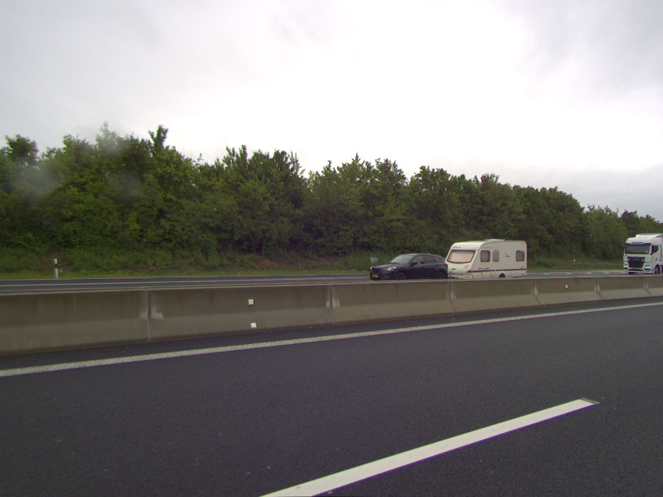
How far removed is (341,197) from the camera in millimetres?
38851

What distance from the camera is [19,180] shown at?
25787 mm

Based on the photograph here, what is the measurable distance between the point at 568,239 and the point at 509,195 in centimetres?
1825

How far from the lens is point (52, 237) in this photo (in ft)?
85.5

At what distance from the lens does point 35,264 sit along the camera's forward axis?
950 inches

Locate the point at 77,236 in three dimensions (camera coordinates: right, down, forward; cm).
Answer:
(-1655, -76, 2635)

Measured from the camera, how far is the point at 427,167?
2098 inches

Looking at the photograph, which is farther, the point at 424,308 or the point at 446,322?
the point at 424,308

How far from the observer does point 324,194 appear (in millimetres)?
37934

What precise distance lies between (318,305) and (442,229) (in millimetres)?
42743

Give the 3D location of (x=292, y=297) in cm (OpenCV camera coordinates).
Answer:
(-77, 94, 806)

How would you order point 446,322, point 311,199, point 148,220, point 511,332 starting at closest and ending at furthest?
point 511,332 → point 446,322 → point 148,220 → point 311,199

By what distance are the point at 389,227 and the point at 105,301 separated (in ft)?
128

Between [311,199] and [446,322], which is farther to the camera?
[311,199]

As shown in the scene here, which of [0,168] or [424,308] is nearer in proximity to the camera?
[424,308]

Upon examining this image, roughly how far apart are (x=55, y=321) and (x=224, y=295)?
255 centimetres

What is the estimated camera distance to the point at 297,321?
7.91 m

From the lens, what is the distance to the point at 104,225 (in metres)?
27.6

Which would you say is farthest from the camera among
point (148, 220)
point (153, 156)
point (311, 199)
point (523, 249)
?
point (311, 199)

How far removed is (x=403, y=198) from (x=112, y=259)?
103 ft

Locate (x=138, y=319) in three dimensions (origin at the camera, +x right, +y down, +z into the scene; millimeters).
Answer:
(-3116, 1106, 6528)

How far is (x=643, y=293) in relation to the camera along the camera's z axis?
1559 cm

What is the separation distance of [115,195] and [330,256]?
18.5 metres
